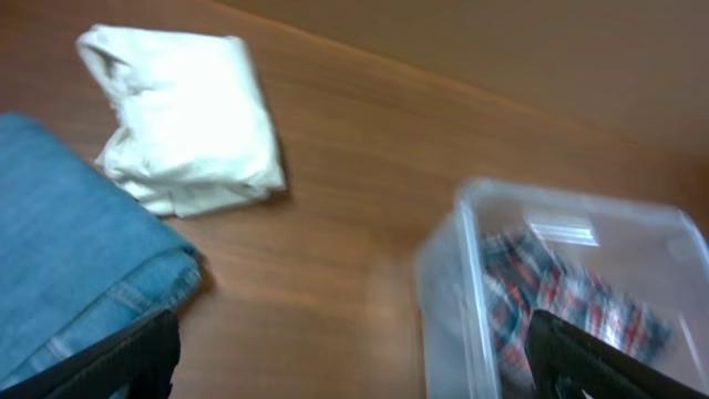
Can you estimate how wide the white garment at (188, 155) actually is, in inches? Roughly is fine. 5 in
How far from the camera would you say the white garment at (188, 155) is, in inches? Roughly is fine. 12 in
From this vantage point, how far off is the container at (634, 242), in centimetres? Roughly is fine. 41 cm
